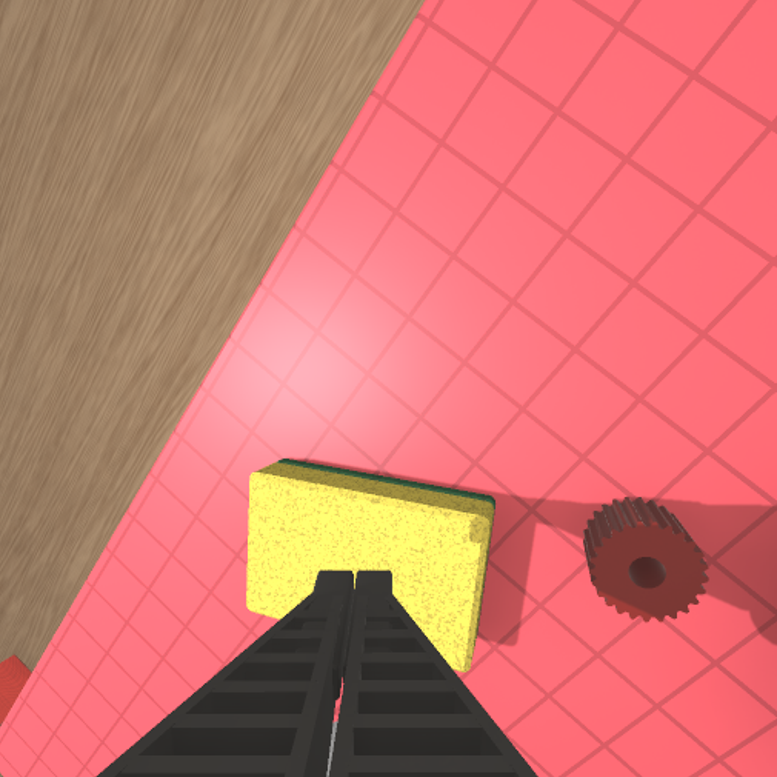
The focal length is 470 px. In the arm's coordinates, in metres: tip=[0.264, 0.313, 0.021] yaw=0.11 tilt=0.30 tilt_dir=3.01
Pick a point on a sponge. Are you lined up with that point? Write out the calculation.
Sponge: at (371, 533)
Where the gripper would land: (403, 519)
Offset right in the picture ≈ -0.012 m
Offset up in the picture ≈ -0.006 m
Picture right, in the arm's axes = (cos(yaw), sin(yaw)) = (cos(0.11), sin(0.11)) = (0.994, 0.110)
Picture up, in the arm's axes = (-sin(yaw), cos(yaw)) = (-0.110, 0.994)
Move = offset right · picture right + offset up · picture up = -0.012 · (0.994, 0.110) + (-0.006) · (-0.110, 0.994) = (-0.011, -0.007) m
Target = tip + move = (0.264, 0.313) + (-0.011, -0.007) = (0.253, 0.306) m
Distance to move = √((-0.011)² + (-0.007)²) = 0.013 m
Lined up (within 0.02 m)? 0.013 < 0.02, so yes
